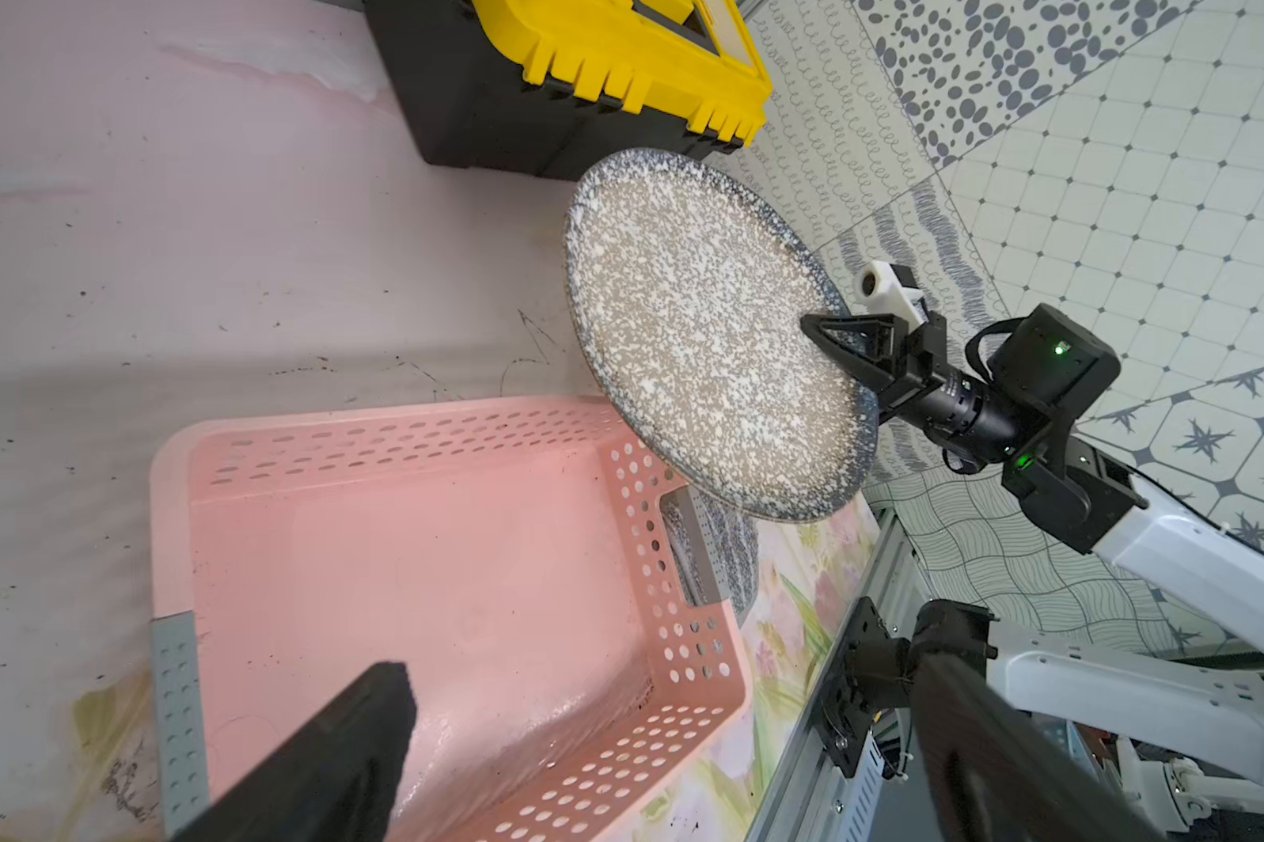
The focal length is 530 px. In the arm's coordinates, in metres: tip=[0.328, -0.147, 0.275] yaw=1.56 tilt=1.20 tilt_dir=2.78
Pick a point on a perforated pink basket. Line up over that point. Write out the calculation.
Perforated pink basket: pixel (449, 537)
Where the gripper would land: (313, 745)
Offset right in the picture ~ 0.041 m
Offset up in the picture ~ 0.105 m
Picture right, in the arm's axes = (cos(yaw), sin(yaw)) = (cos(1.56), sin(1.56)) = (0.011, 1.000)
Picture up, in the arm's axes = (-sin(yaw), cos(yaw)) = (-1.000, 0.011)
Move = offset right * picture right + offset up * picture up = 0.041 * (0.011, 1.000) + 0.105 * (-1.000, 0.011) = (-0.105, 0.042) m
New position = tip + move = (0.328, -0.147) + (-0.105, 0.042) = (0.223, -0.105) m
Length of the move = sqrt((-0.105)**2 + 0.042**2) = 0.113 m
Lined up to begin with (within 0.02 m)? 0.113 >= 0.02, so no
